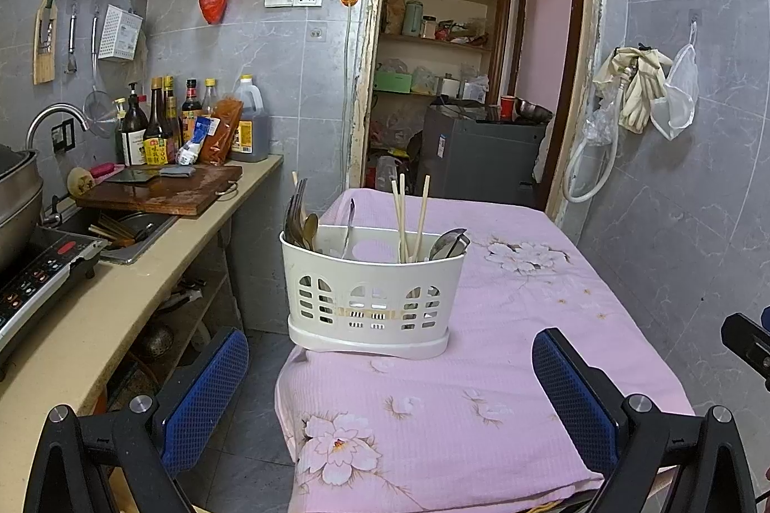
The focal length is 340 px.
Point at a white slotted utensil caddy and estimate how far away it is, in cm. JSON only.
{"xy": [347, 305], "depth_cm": 33.4}
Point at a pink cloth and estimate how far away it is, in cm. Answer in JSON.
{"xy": [459, 436], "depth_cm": 25.3}
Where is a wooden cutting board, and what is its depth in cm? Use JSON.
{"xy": [183, 197], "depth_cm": 59.8}
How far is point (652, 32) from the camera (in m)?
0.683
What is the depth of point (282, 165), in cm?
102.8
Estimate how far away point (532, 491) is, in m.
0.202
